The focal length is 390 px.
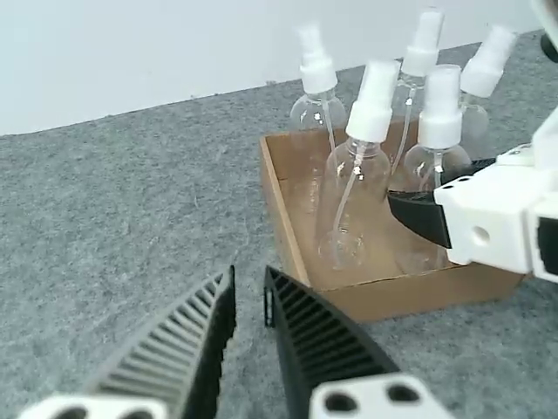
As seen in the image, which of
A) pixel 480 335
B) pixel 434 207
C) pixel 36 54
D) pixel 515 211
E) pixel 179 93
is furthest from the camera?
pixel 179 93

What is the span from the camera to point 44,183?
1.054 ft

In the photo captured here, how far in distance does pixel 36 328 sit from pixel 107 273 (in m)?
0.050

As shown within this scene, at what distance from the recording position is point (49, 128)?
1.225 feet

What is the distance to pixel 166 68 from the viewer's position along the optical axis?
38.7 centimetres

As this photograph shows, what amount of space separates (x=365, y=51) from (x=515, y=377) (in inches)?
14.29

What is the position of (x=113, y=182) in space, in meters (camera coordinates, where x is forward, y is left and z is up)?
(0.320, 0.134, 0.026)

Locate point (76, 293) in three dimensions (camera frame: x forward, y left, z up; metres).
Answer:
(0.252, 0.129, -0.051)

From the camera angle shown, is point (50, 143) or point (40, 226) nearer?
point (40, 226)

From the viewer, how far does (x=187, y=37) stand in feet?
1.226

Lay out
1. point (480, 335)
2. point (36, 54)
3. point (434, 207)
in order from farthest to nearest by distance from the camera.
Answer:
1. point (36, 54)
2. point (480, 335)
3. point (434, 207)

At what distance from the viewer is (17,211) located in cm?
30.1

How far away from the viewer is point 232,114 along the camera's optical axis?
0.380 meters

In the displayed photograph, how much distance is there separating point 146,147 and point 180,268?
0.140 m

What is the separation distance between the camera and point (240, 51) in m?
0.400

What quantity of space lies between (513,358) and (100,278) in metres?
0.255

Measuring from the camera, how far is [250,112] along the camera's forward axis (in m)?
0.382

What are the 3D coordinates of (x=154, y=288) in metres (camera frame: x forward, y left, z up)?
(0.253, 0.079, -0.048)

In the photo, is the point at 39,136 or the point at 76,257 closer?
the point at 76,257

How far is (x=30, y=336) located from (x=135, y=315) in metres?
0.061

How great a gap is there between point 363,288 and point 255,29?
0.973 ft

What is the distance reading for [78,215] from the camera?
297 millimetres

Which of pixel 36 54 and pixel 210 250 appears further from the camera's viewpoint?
pixel 36 54
